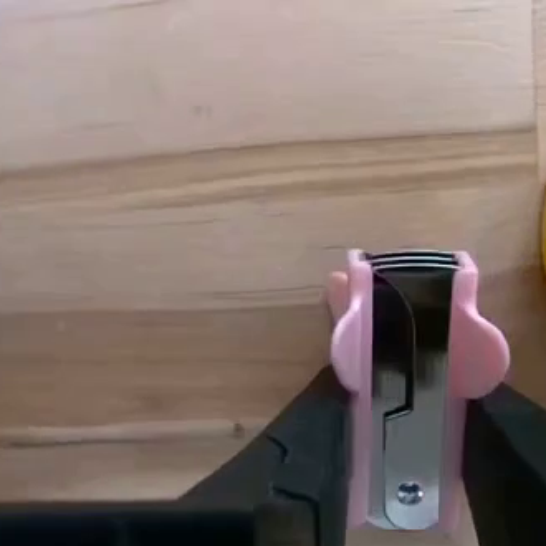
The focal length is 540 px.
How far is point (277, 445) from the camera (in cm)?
7.0
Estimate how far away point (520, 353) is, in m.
0.11
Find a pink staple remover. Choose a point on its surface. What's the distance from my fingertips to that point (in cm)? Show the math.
Where the fingertips would meet: at (399, 396), depth ≈ 11.0 cm
Pink staple remover: at (421, 358), depth ≈ 9.1 cm
Ahead = object depth - fingertip depth = 9.1 - 11.0 = -1.9 cm
Right of the fingertips ≈ 0.2 cm
Down from the fingertips ≈ -1.0 cm
Distance = √(ahead² + right² + down²) = √((-1.9)² + 0.2² + (-1.0)²) = 2.2 cm
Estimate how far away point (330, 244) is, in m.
0.11
